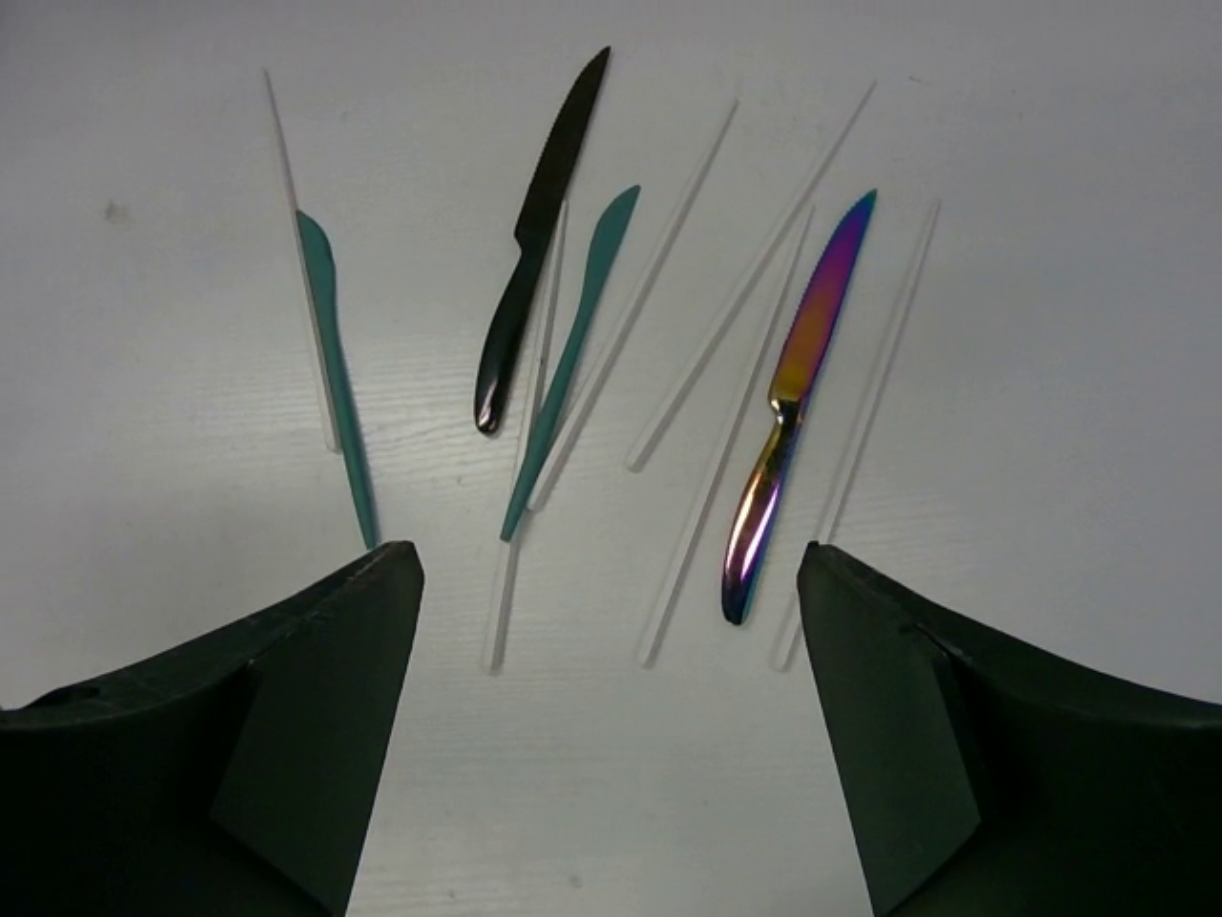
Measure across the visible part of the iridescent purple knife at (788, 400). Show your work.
Actual span ≈ 19.8 cm
Edge pixels: (723, 615), (847, 211)
Span in the image = sqrt((847 - 723)^2 + (615 - 211)^2) = 423 px
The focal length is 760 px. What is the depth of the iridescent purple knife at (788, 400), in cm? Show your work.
Depth = focal length * actual span / span in the image = 760 * 19.8 / 423 = 35.6 cm
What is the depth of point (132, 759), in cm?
6.3
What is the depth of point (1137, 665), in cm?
30.3
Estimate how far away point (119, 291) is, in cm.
40.4
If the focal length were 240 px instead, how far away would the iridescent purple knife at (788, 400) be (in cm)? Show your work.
Depth = focal length * actual span / span in the image = 240 * 19.8 / 423 = 11.2 cm
